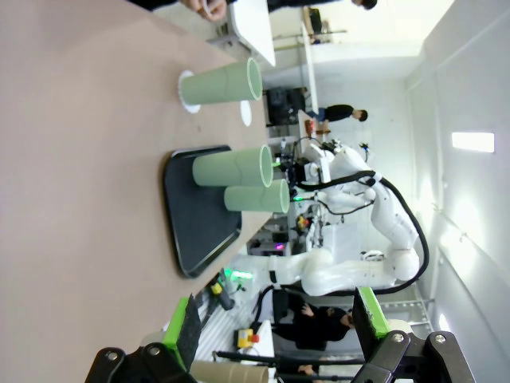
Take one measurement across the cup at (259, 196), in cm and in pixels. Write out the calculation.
True span: about 17.1 cm
Endpoints: (224, 196), (289, 196)
Span in the image = 289 - 224 = 65 px
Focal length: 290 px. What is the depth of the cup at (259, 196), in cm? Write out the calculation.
Distance from the camera = focal length * true span / span in the image = 290 * 17.1 / 65 = 76.3 cm
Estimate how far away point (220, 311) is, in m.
1.030
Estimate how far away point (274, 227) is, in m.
2.734
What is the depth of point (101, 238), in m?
0.373
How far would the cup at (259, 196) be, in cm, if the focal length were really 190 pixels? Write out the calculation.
Distance from the camera = focal length * true span / span in the image = 190 * 17.1 / 65 = 50.0 cm
